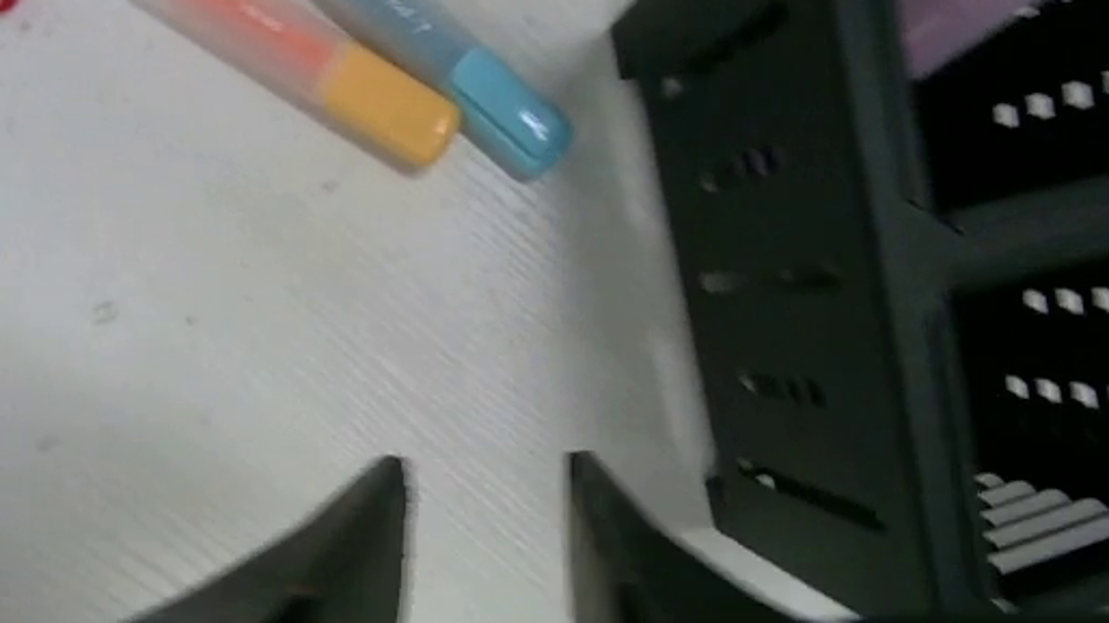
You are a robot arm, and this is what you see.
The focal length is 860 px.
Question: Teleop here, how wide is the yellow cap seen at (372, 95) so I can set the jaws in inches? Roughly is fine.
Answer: approximately 1 inch

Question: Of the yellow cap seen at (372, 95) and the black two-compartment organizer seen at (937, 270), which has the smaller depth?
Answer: the black two-compartment organizer

